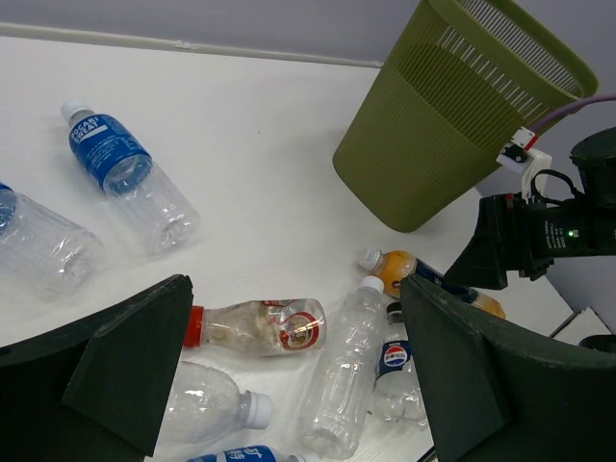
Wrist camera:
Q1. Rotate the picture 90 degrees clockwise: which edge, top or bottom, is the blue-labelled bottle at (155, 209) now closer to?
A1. top

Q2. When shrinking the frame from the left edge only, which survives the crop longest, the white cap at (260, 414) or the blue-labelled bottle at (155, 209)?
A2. the white cap

